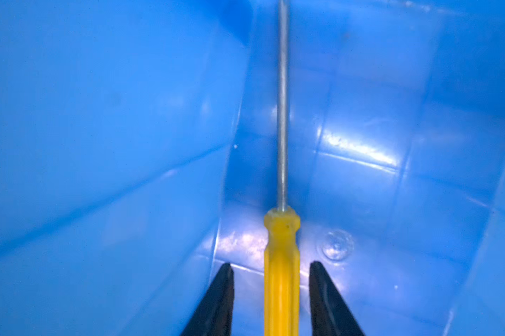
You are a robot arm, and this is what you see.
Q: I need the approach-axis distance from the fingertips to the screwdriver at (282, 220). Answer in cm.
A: 2.5
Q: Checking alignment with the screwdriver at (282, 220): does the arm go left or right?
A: right
